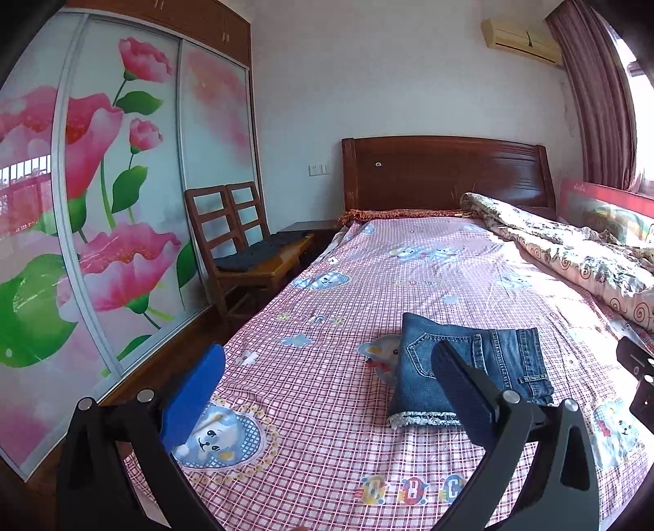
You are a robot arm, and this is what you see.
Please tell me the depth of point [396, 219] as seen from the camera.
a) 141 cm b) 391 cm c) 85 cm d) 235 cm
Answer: a
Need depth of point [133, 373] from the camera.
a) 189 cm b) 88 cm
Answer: b
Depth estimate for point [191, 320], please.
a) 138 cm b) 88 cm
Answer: a
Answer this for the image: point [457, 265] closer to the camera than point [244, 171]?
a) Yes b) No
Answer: a
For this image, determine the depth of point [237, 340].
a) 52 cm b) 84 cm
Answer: a
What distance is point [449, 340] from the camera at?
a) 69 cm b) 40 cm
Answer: b
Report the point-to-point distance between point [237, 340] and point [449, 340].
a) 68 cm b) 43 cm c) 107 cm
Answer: b
